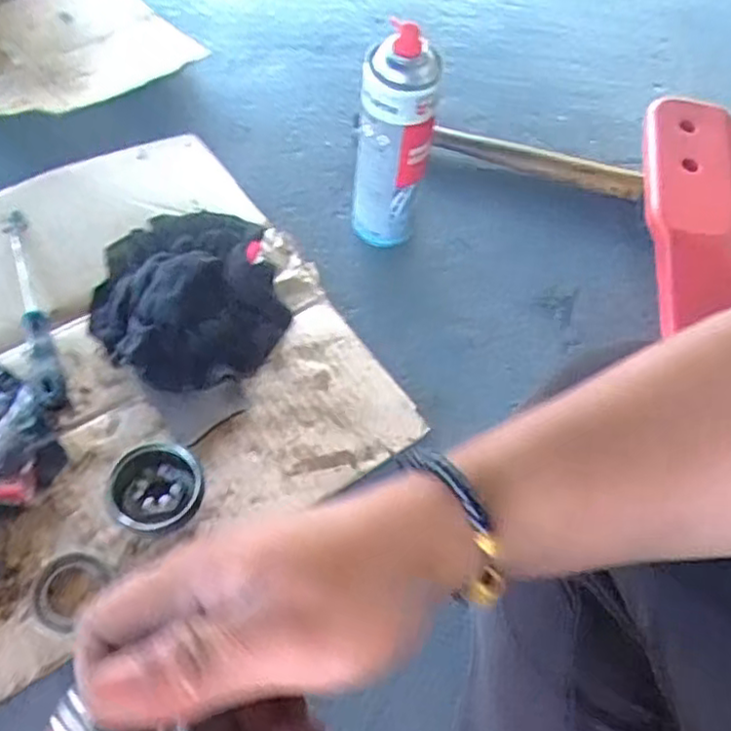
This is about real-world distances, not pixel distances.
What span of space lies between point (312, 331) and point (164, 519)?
216 millimetres

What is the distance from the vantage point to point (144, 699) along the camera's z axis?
194mm

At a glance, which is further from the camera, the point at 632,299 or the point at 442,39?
the point at 442,39

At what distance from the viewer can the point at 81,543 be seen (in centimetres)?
53.0

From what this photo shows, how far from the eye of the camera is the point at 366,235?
2.264 ft

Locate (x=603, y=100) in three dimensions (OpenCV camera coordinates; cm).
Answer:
(28.5, -31.6, 82.9)

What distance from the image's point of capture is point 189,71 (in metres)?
0.776

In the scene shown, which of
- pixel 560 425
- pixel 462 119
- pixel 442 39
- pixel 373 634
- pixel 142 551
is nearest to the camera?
pixel 373 634

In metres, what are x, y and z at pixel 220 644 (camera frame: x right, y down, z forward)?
(-0.042, 0.082, 0.200)

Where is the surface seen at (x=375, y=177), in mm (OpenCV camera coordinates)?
(9, -172, 634)

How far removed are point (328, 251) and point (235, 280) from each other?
0.348 ft

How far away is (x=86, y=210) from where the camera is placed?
67.6cm

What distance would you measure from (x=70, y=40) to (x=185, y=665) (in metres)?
0.835

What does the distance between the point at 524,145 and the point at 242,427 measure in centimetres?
45.3

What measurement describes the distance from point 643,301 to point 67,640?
23.17 inches

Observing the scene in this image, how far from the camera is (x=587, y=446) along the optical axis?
0.255m

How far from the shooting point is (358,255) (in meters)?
0.690

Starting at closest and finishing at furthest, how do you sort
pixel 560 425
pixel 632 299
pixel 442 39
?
1. pixel 560 425
2. pixel 632 299
3. pixel 442 39

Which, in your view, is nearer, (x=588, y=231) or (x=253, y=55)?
(x=588, y=231)

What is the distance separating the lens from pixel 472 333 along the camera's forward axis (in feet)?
2.188

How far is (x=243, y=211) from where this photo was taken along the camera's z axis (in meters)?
0.704

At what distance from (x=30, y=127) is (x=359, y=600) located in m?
0.644
